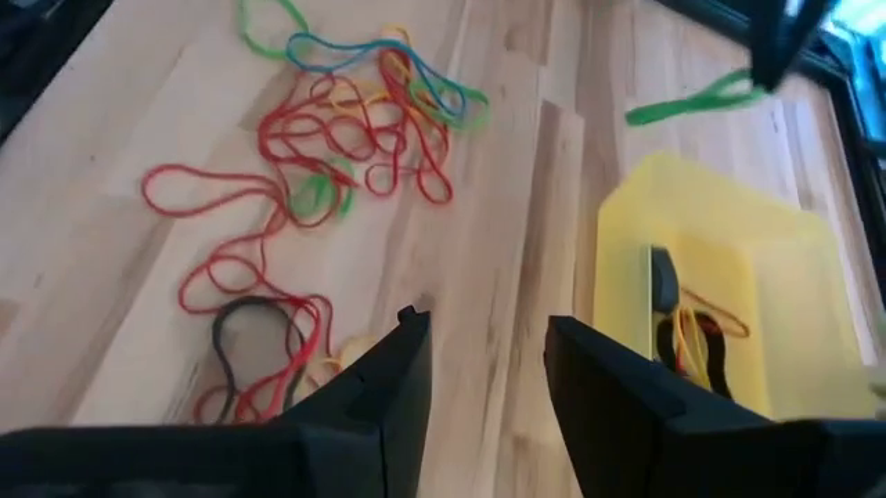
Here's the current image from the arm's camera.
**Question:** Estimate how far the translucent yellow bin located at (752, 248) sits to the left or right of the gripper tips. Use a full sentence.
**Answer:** The left-right offset of the translucent yellow bin with respect to the end effector is 26.0 cm right.

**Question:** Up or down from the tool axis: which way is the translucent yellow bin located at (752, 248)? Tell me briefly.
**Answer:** Go down.

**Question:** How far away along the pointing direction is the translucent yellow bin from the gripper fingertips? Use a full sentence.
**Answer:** Along the tool axis, the translucent yellow bin sits beyond the tool tip by 28.3 cm.

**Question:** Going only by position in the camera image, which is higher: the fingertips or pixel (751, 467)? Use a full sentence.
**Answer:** The fingertips are higher in the camera image.

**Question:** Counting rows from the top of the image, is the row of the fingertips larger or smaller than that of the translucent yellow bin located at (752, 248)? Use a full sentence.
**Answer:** The row number is larger for the fingertips.

